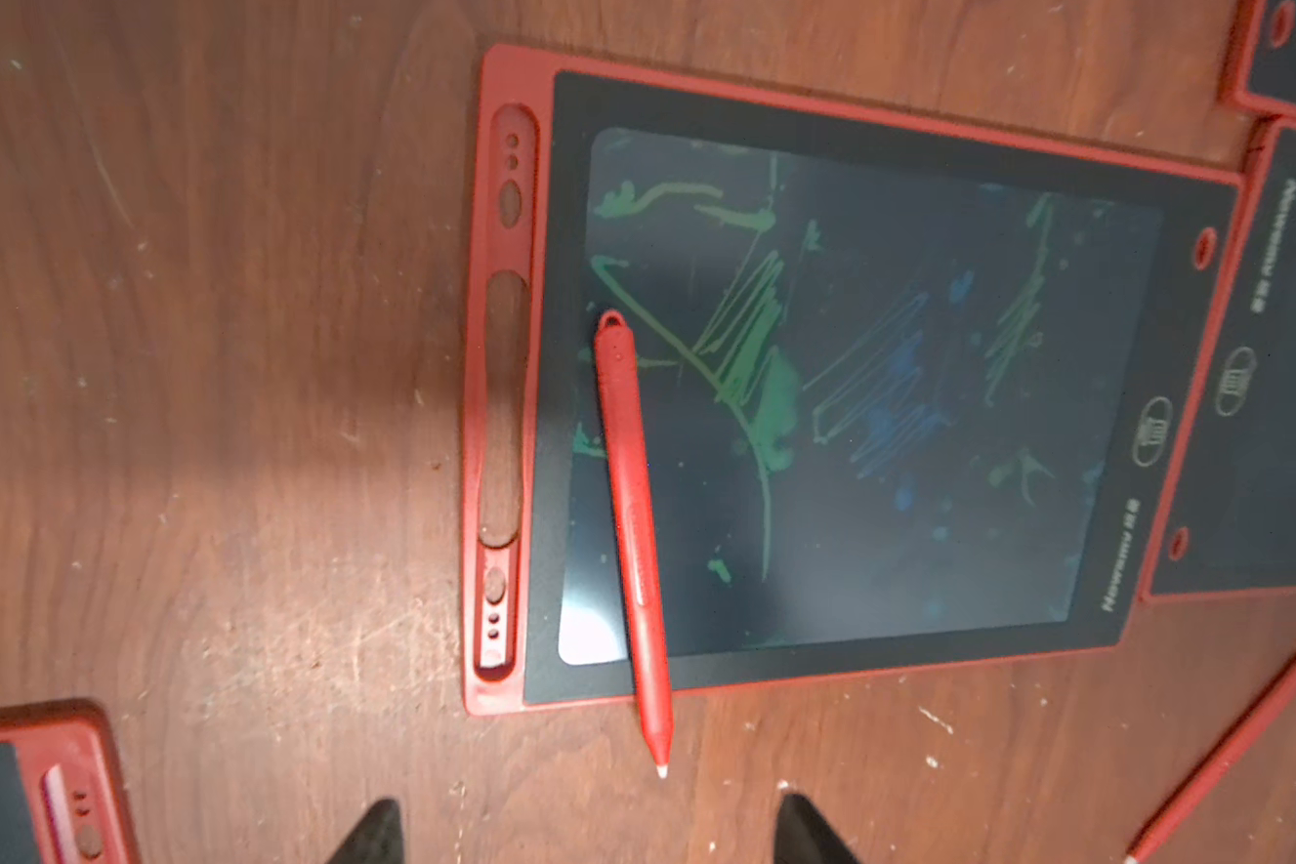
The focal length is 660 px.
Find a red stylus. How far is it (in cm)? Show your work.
Pixel: (630, 530)
Opposite edges: (610, 311), (661, 773)
Apparent size = sqrt((661 - 610)**2 + (773 - 311)**2) = 465 px
Actual size ~ 11.6 cm
Depth = focal length * actual size / apparent size = 660 * 11.6 / 465 = 16.5 cm
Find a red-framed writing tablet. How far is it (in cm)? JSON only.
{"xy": [889, 398], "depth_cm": 17.6}
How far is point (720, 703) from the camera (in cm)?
18.8
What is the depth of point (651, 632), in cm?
16.4
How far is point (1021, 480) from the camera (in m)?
0.195
